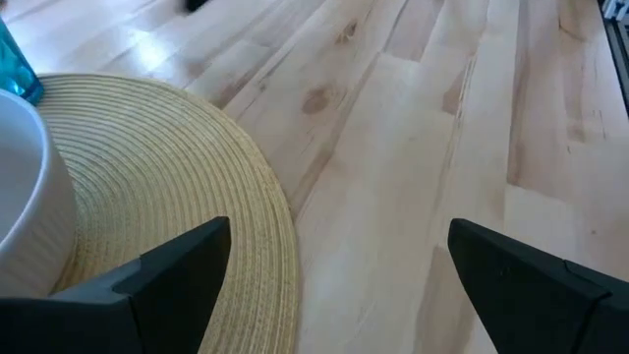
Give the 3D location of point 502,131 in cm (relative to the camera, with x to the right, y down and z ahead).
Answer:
(15.5, -4.0, 26.3)

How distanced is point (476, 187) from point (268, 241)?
0.151 metres

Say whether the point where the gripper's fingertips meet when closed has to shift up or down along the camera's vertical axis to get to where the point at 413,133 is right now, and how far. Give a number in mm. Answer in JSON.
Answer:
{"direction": "up", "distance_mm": 57}

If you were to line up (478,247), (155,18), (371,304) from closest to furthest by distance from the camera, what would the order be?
(478,247)
(371,304)
(155,18)

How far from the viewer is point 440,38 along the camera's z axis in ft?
1.148

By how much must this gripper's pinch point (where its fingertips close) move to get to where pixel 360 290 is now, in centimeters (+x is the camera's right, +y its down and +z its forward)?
(1.5, 4.3, 7.0)

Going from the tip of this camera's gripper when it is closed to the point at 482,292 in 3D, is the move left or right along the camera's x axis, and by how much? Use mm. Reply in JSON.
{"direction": "right", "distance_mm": 37}

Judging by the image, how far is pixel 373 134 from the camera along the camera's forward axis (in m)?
0.255

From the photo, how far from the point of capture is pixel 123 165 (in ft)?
0.738

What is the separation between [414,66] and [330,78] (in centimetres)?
8.7

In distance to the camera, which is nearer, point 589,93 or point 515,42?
point 589,93

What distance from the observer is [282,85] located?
0.943ft

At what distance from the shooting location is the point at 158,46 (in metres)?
0.318

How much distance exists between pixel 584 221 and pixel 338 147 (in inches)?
6.91

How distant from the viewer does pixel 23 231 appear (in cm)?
10.9

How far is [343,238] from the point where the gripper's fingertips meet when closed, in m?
0.091

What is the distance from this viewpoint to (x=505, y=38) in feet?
1.167

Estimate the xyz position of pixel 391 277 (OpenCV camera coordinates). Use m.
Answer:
(0.044, 0.057, 0.185)

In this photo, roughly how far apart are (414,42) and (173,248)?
0.341 meters

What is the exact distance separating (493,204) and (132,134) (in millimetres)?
271

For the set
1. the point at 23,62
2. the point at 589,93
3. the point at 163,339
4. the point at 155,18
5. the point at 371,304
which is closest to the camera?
the point at 163,339

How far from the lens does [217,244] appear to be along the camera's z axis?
9.3cm

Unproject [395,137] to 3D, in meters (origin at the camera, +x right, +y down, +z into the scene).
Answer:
(0.063, -0.034, 0.254)

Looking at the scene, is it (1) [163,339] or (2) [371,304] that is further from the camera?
(2) [371,304]

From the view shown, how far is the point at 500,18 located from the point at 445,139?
24.5cm

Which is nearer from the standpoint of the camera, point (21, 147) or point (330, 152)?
point (21, 147)

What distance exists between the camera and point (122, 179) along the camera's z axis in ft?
0.714
